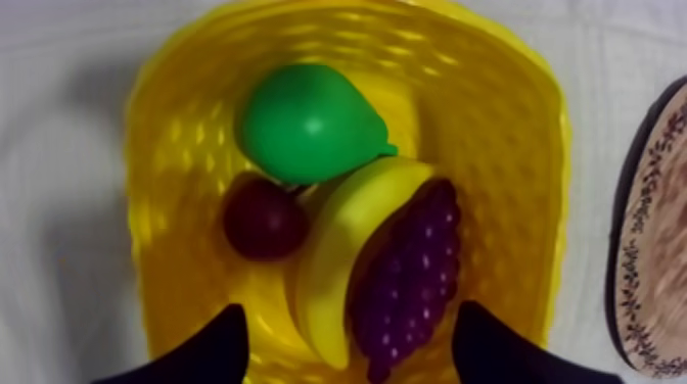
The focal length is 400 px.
After applying np.flipud to the image, which would appear higher, the small red fruit @ 264,219 or the green pear?
Answer: the small red fruit
If this photo were printed and then turned round through a half circle, which side would the yellow basket @ 517,96 be on, left or right?
Answer: left
